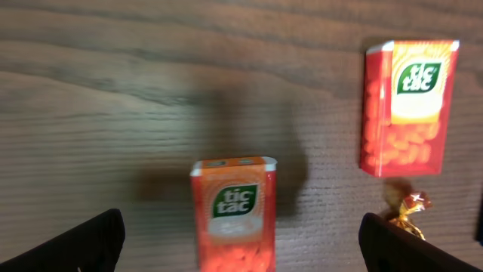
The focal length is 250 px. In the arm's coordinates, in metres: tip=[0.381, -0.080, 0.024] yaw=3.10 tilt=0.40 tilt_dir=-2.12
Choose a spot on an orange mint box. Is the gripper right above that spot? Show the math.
Orange mint box: pixel (232, 181)
Where the gripper would land: (231, 209)
Offset right in the picture ≈ -0.001 m
Offset up in the picture ≈ 0.014 m
Picture right, in the arm's axes = (cos(yaw), sin(yaw)) = (cos(3.10), sin(3.10)) = (-0.999, 0.042)
Picture up, in the arm's axes = (-sin(yaw), cos(yaw)) = (-0.042, -0.999)
Move = offset right · picture right + offset up · picture up = -0.001 · (-0.999, 0.042) + 0.014 · (-0.042, -0.999) = (0.000, -0.014) m
Goal = tip + move = (0.381, -0.080) + (0.000, -0.014) = (0.381, -0.094) m
Distance to move = √(0.000² + (-0.014)²) = 0.014 m
Lined up (within 0.02 m)? 0.014 < 0.02, so yes
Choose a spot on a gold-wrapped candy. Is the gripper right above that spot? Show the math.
Gold-wrapped candy: pixel (416, 202)
Where the gripper would land: (231, 209)
Offset right in the picture ≈ 0.102 m
Offset up in the picture ≈ -0.004 m
Picture right, in the arm's axes = (cos(yaw), sin(yaw)) = (cos(3.10), sin(3.10)) = (-0.999, 0.042)
Picture up, in the arm's axes = (-sin(yaw), cos(yaw)) = (-0.042, -0.999)
Move = offset right · picture right + offset up · picture up = 0.102 · (-0.999, 0.042) + (-0.004) · (-0.042, -0.999) = (-0.102, 0.008) m
Goal = tip + move = (0.381, -0.080) + (-0.102, 0.008) = (0.279, -0.072) m
Distance to move = √((-0.102)² + 0.008²) = 0.102 m
Lined up (within 0.02 m)? 0.102 ≥ 0.02, so no
